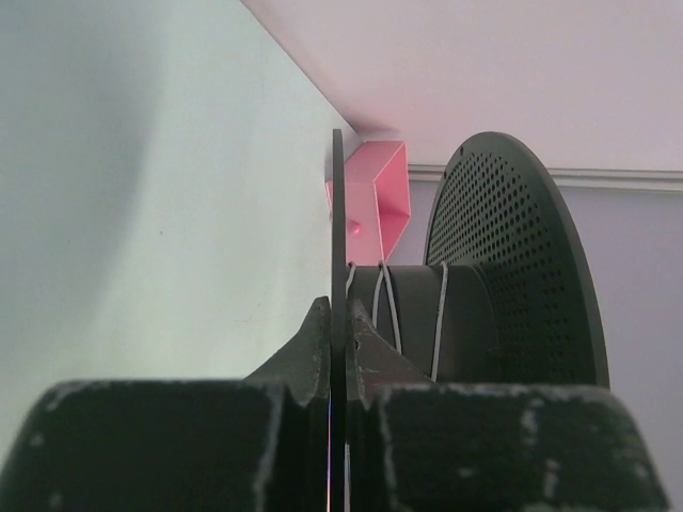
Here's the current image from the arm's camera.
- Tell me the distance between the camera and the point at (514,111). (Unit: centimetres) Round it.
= 58
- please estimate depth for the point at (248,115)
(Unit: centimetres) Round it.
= 43
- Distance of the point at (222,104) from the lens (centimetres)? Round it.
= 39
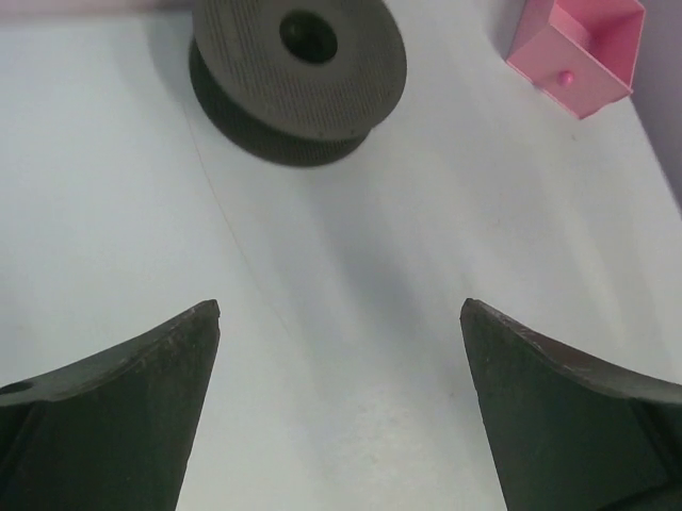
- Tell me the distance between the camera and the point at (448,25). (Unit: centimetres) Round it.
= 54
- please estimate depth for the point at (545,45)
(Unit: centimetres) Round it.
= 53
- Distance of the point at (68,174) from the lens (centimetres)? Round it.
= 33
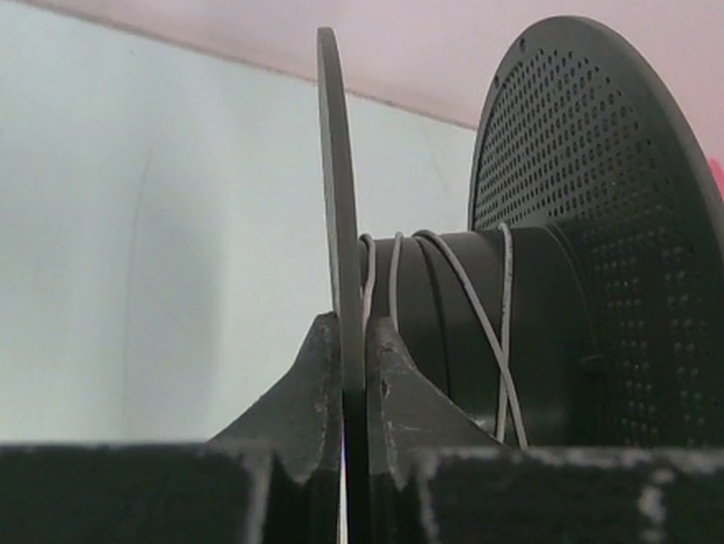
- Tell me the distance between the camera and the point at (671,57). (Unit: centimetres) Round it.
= 54
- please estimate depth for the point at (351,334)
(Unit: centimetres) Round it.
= 11
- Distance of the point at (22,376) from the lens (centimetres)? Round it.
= 40
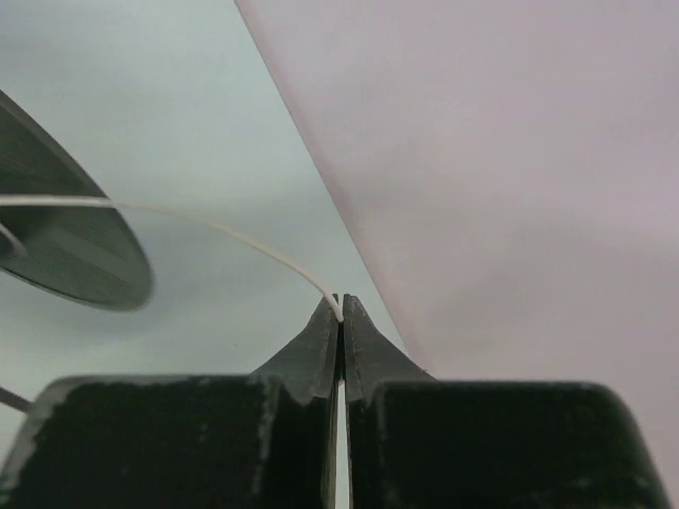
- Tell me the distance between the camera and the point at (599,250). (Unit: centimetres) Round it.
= 41
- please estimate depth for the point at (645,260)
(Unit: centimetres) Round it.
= 38
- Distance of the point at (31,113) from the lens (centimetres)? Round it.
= 44
